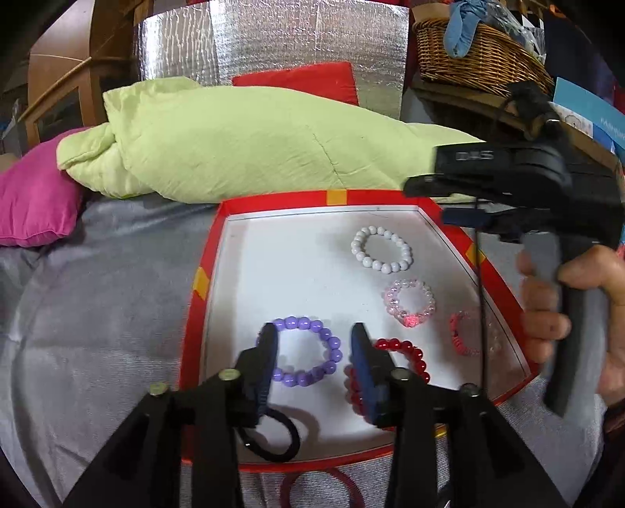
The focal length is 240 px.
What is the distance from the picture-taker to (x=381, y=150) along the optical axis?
0.287 m

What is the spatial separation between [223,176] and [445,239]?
28.4cm

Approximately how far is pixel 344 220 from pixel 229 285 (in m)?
0.152

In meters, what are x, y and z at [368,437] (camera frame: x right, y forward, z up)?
(0.035, 0.119, -0.104)

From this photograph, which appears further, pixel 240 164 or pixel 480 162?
pixel 240 164

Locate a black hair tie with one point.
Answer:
(289, 442)

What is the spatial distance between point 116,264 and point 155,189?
113mm

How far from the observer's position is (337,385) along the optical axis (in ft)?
0.475

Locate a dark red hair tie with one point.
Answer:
(289,481)

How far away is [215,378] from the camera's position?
0.076m

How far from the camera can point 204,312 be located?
0.584 feet

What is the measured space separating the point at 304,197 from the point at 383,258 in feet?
0.399

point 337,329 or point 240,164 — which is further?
point 240,164

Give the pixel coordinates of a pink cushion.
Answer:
[31,203]

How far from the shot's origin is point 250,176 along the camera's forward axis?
0.910ft

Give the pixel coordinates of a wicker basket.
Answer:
[480,59]

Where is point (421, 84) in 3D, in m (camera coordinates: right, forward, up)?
(0.409, 0.633, 0.685)

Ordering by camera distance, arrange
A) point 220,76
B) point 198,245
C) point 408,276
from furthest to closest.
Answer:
point 220,76
point 198,245
point 408,276

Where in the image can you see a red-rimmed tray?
[203,281]

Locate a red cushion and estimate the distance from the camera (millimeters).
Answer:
(304,78), 611 millimeters

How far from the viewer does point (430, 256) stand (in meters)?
0.235

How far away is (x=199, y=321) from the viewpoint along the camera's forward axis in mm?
166

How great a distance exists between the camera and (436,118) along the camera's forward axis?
789 mm
